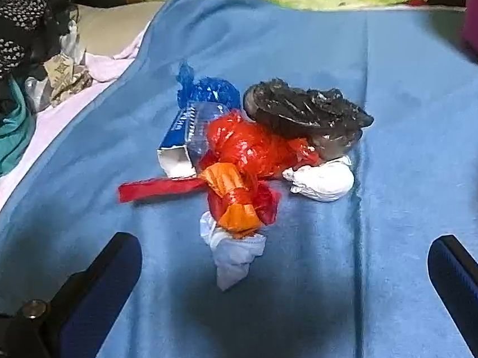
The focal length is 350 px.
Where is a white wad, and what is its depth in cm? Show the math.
Pixel: (323, 182)
Endpoints: (290, 189), (354, 176)
Apparent span = sqrt((354 - 290)^2 + (189 - 176)^2) = 65 px
Actual span ≈ 6.2 cm
Depth = focal length * actual span / apparent span = 350 * 6.2 / 65 = 33.4 cm
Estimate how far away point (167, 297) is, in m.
0.286
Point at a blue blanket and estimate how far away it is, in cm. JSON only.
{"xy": [416, 198], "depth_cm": 31.9}
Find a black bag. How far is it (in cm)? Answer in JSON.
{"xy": [304, 111], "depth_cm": 30.8}
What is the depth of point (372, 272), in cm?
26.5
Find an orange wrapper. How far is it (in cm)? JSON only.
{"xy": [234, 198], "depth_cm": 29.9}
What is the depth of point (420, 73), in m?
0.518
